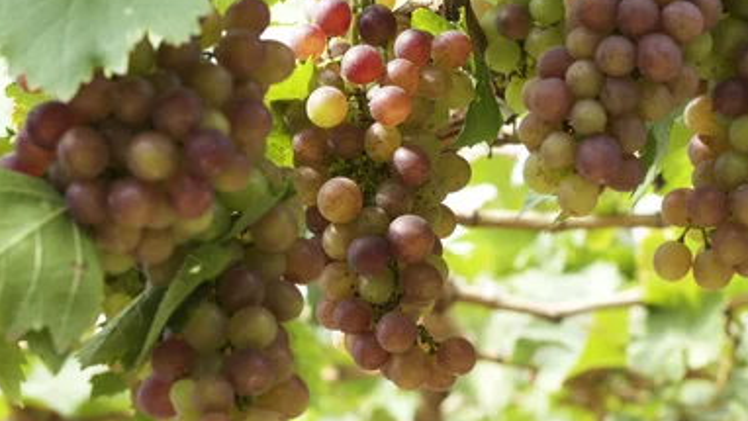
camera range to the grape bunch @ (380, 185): 39.2 in
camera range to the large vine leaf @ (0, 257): 33.7 in
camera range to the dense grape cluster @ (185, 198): 33.6 in
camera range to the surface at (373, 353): 37.9 in
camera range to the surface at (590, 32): 36.6 in
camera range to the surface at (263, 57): 36.1 in
